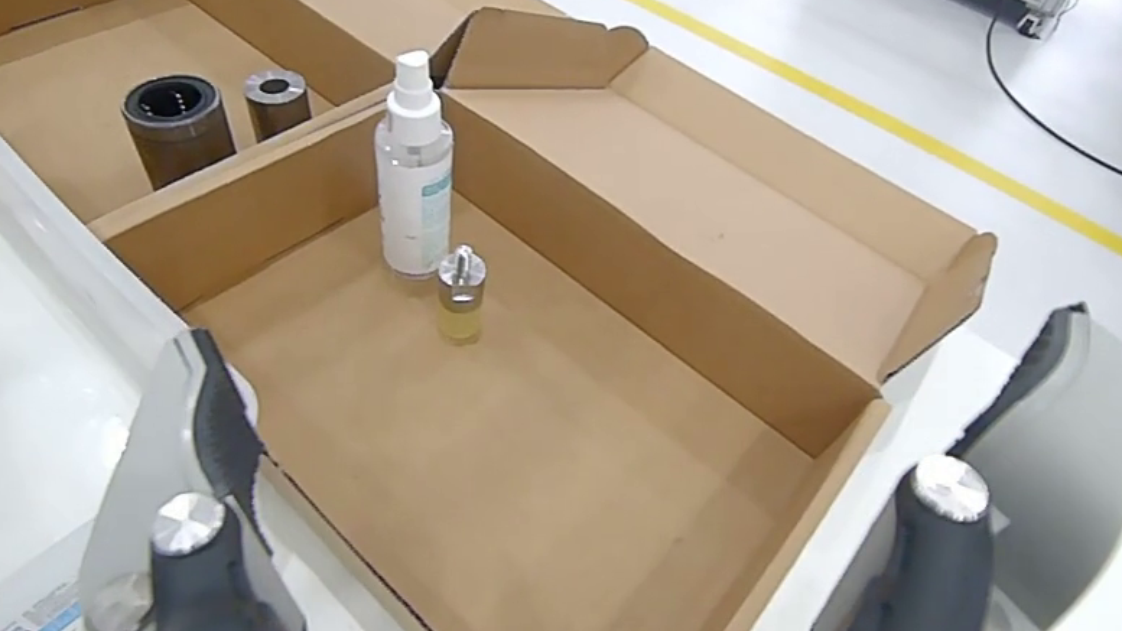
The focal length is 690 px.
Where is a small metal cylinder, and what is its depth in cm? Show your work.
Pixel: (178, 124)
Endpoints: (134, 143), (221, 104)
Size in pixels = √((221 - 134)² + (143 - 104)²) = 95 px
Real size ≈ 5.1 cm
Depth = focal length · real size / size in pixels = 690 · 5.1 / 95 = 37.0 cm
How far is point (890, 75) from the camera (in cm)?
210.7
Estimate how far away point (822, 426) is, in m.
0.369
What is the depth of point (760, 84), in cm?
190.2
